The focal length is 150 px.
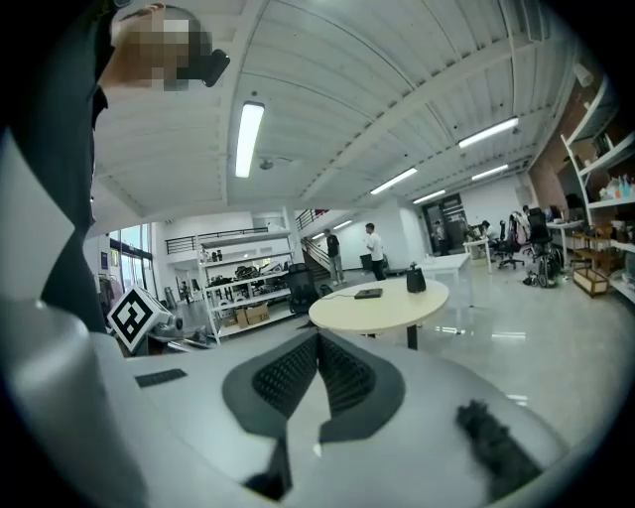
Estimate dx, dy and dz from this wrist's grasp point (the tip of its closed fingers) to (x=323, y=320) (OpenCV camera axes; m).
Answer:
(0.028, 0.318, 0.716)

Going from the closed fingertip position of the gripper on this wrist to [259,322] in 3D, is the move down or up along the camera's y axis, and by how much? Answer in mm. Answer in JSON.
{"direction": "down", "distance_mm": 1207}

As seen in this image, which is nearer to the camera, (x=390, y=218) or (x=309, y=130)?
(x=309, y=130)

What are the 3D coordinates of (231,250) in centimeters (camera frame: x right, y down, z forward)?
(-488.7, -34.9, 754.0)

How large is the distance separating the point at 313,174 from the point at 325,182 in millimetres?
332

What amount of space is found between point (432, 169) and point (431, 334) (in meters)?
4.356

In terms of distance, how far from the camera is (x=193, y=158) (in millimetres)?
1581

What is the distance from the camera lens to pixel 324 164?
2679 millimetres

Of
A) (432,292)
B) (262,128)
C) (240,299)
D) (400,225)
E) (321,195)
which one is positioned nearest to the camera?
(432,292)

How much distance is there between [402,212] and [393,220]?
0.447m

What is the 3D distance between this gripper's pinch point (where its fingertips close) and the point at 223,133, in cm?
217.7

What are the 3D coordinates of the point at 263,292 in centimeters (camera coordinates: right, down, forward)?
(-142.1, 88.6, 355.1)

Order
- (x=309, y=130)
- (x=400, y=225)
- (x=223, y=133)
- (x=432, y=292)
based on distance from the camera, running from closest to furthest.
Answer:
(x=432, y=292) < (x=223, y=133) < (x=309, y=130) < (x=400, y=225)

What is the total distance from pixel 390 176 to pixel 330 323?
13.976ft

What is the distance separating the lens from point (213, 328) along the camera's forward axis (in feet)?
7.184

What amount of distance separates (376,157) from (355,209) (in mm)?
2612

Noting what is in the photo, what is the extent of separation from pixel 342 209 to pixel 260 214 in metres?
6.533

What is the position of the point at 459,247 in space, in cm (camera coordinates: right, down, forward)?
(529.4, -35.4, 444.5)

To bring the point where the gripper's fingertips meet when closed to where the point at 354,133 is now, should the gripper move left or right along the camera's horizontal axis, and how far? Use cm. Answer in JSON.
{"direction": "right", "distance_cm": 56.1}

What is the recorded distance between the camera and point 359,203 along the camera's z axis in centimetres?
510.1

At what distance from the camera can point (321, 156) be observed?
2466mm

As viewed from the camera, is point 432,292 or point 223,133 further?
point 223,133

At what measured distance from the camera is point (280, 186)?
3.173m

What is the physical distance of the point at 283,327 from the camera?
8.750ft

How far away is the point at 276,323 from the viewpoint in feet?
9.558

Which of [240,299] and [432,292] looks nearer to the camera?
[432,292]

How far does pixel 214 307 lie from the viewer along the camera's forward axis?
2657 mm
